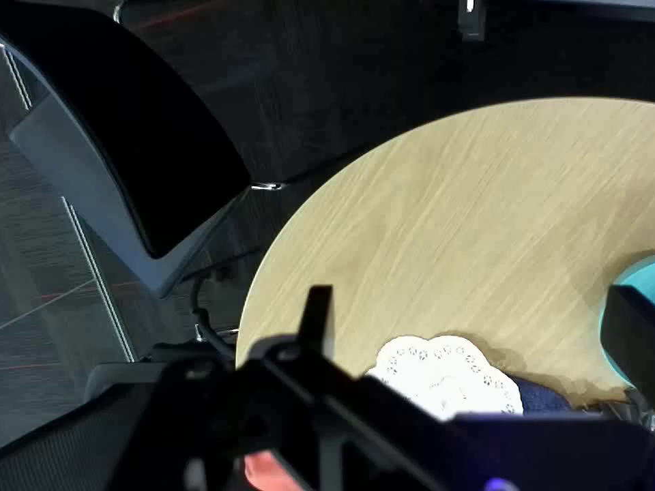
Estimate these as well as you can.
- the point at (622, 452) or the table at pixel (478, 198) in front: The point at (622, 452).
